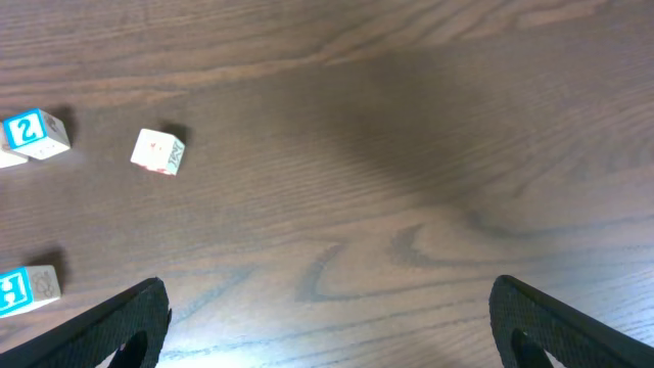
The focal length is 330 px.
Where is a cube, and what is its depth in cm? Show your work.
Location: (31, 290)
Edge pixels: (21, 268), (32, 310)
Size in pixels = √((32 − 21)² + (310 − 268)²) = 43 px
Real size ≈ 3.4 cm
Distance from the camera = focal length × real size / size in pixels = 330 × 3.4 / 43 = 26.1 cm
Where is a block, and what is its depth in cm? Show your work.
Location: (35, 129)
Edge pixels: (28, 111), (44, 159)
Size in pixels = √((44 − 28)² + (159 − 111)²) = 51 px
Real size ≈ 4.3 cm
Distance from the camera = focal length × real size / size in pixels = 330 × 4.3 / 51 = 27.8 cm
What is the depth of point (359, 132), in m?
0.331
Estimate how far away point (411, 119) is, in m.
0.338
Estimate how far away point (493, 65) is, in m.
0.358
